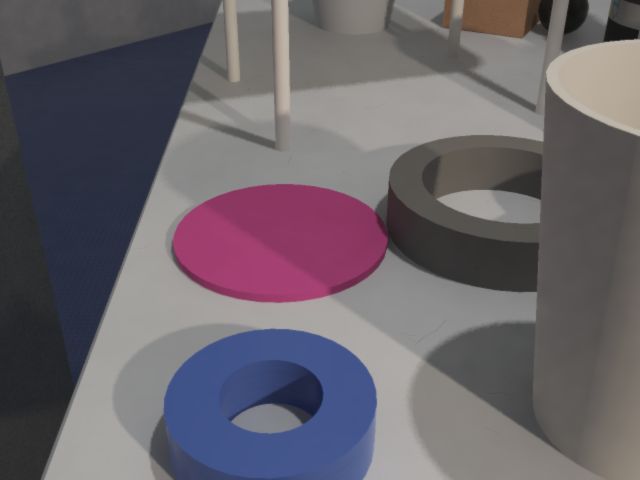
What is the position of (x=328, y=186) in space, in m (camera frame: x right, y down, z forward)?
(0.004, -0.028, 0.387)

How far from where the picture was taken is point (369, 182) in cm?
39.1

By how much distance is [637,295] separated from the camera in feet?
0.603

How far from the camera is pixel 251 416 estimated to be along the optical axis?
24.6 centimetres

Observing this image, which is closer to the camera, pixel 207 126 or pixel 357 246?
pixel 357 246

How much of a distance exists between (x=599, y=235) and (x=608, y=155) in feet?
0.073

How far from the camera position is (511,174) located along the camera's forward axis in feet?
1.239

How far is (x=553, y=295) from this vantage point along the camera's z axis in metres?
0.211

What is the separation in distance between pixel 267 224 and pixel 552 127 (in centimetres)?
17.7

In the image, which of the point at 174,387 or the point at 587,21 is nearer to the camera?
the point at 174,387

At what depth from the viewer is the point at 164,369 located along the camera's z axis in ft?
0.872

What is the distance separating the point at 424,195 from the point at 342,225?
41 millimetres

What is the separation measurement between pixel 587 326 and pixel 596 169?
0.047 m

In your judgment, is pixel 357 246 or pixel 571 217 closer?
pixel 571 217

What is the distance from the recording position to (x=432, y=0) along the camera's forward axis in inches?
28.43

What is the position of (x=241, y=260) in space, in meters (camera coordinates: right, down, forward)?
(-0.034, 0.009, 0.319)

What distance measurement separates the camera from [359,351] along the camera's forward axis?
275mm
